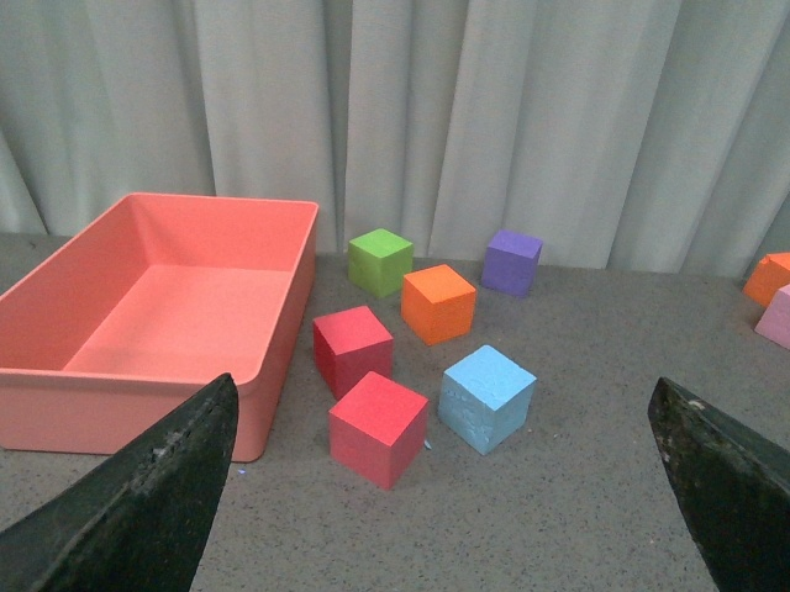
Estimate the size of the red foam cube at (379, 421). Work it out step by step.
Real size ≈ 8.0 cm
Edge pixels: (352, 469), (401, 385)
Size in the image = sqrt((401 - 352)^2 + (469 - 385)^2) = 97 px
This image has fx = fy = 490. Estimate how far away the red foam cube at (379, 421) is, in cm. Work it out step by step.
Depth = focal length * real size / size in the image = 490 * 8.0 / 97 = 40.4 cm
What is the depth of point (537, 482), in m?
0.41
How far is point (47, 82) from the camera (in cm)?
62.6
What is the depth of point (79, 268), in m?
0.52
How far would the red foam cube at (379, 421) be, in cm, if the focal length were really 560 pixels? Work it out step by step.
Depth = focal length * real size / size in the image = 560 * 8.0 / 97 = 46.2 cm
